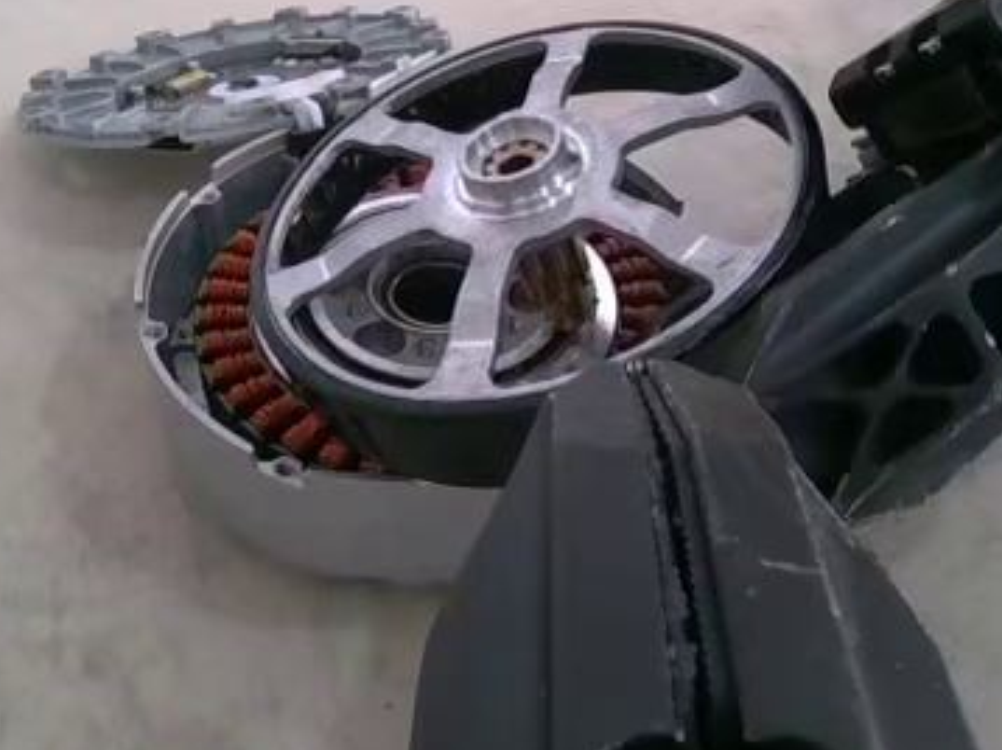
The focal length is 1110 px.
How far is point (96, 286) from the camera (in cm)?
20.9
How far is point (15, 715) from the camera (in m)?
0.15
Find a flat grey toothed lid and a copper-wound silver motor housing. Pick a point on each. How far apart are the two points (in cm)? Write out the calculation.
Flat grey toothed lid: pixel (233, 74), depth ≈ 23.1 cm
Copper-wound silver motor housing: pixel (244, 393), depth ≈ 15.3 cm
Gap in the image plane ≈ 6.4 cm
Depth gap = 23.1 - 15.3 = 7.8 cm
Straight-line distance = sqrt(gap in the image plane^2 + depth gap^2) = sqrt(6.4^2 + 7.8^2) = 10.1 cm
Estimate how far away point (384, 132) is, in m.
0.17
